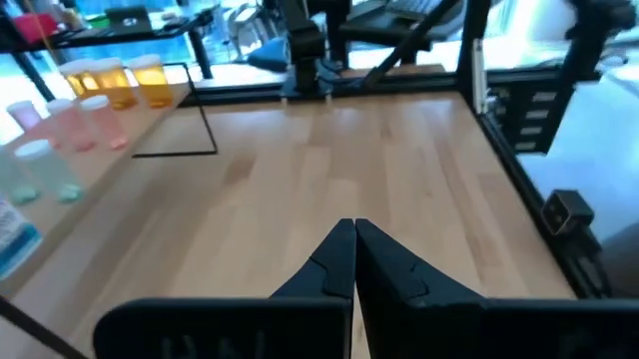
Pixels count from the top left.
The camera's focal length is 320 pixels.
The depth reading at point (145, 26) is 1.89 m.
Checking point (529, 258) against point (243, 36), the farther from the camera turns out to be point (243, 36).
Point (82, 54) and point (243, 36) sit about 1.23 m from each other.
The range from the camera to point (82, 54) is 2.09 m.
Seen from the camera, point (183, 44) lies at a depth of 2.18 m.
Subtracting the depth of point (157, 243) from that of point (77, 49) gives 1.58 m.
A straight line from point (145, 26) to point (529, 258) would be 2.23 m long.
